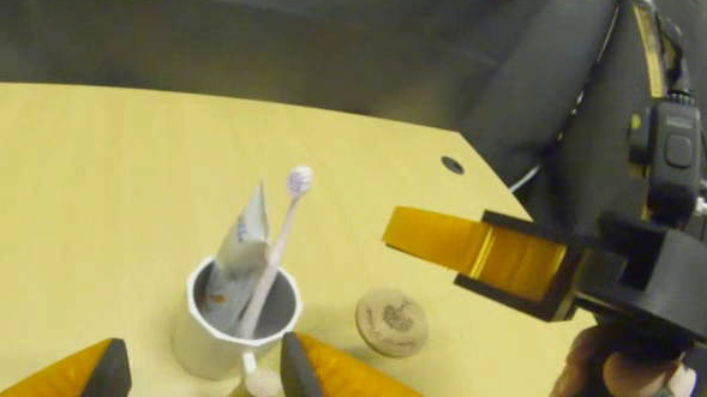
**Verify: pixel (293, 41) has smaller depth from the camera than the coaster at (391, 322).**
no

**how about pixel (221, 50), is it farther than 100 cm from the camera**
no

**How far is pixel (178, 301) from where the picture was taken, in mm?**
306 mm

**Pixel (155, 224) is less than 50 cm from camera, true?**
yes

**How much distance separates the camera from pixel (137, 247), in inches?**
12.7 in

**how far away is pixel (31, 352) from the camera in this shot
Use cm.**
19.5 cm

